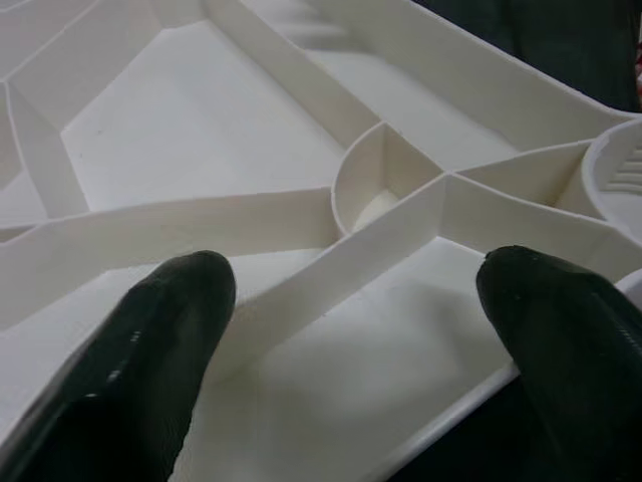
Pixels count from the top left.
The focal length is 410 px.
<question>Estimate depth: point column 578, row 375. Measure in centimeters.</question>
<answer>6.4 cm.</answer>
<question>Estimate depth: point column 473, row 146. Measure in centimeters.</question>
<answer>16.6 cm.</answer>
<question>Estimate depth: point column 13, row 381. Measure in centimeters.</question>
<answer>12.7 cm.</answer>
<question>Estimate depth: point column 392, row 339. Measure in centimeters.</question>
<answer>12.9 cm.</answer>
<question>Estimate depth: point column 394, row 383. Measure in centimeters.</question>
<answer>11.9 cm.</answer>
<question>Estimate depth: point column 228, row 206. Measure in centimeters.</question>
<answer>14.3 cm.</answer>
